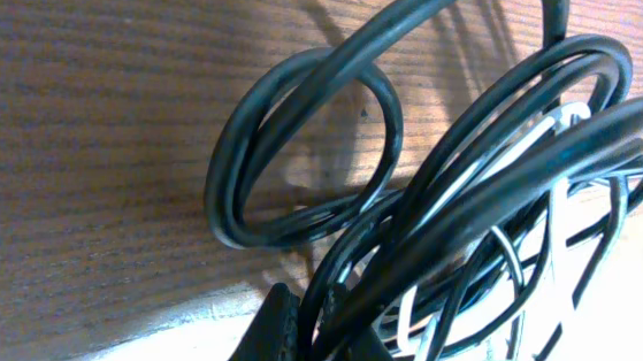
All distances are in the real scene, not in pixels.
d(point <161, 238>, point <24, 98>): 40 mm.
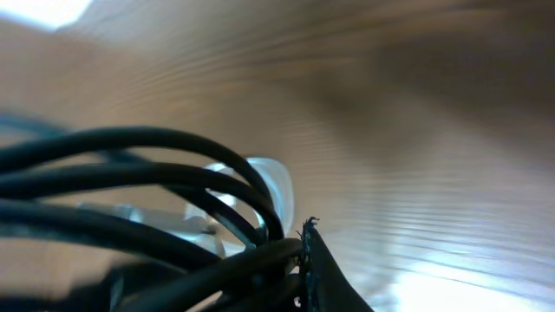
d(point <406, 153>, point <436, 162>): 21 mm.
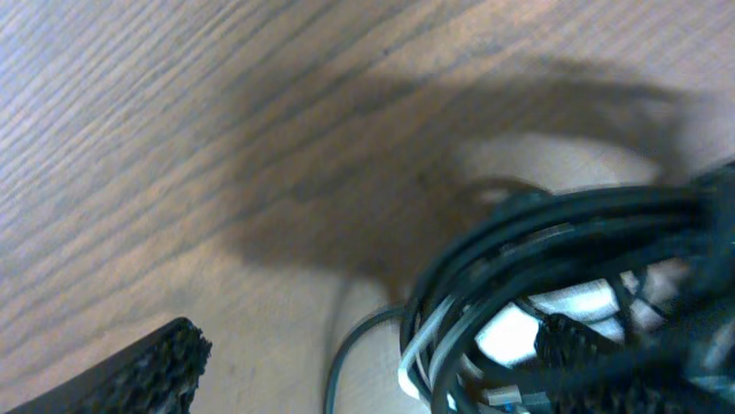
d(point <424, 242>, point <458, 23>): 84 mm.
